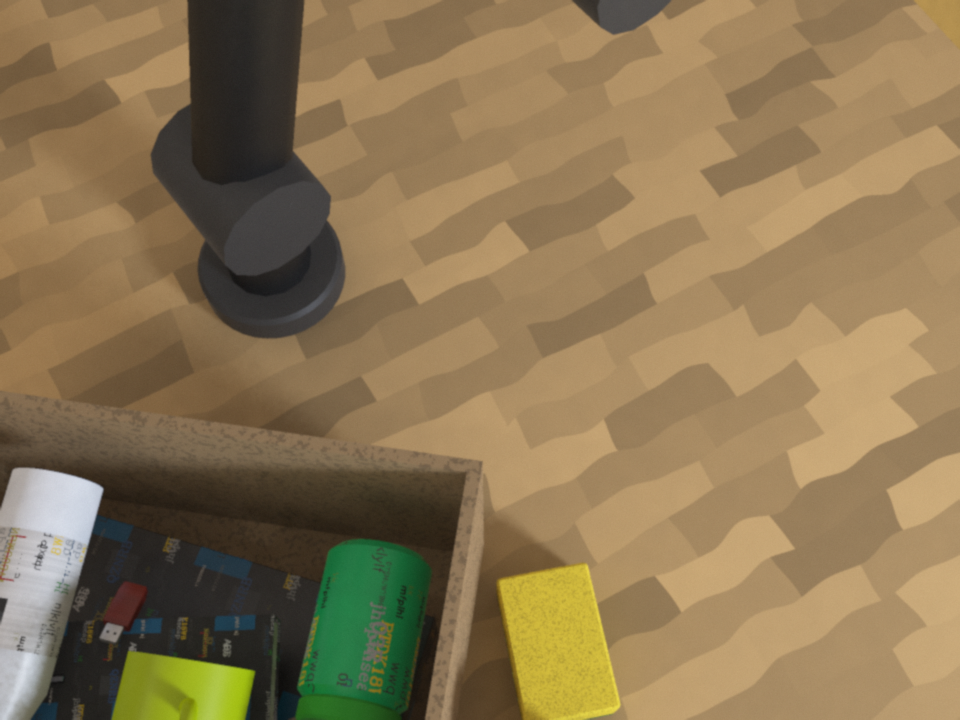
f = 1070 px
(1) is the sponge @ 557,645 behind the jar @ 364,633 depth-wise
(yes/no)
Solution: yes
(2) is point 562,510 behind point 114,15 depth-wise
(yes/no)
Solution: no
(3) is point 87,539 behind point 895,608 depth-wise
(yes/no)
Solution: no
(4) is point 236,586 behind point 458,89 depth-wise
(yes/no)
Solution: no
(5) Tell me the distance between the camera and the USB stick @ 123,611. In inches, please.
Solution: approx. 28.9 in
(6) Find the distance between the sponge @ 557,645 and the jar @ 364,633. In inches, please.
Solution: approx. 7.9 in
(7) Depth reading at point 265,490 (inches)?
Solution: approx. 31.9 in
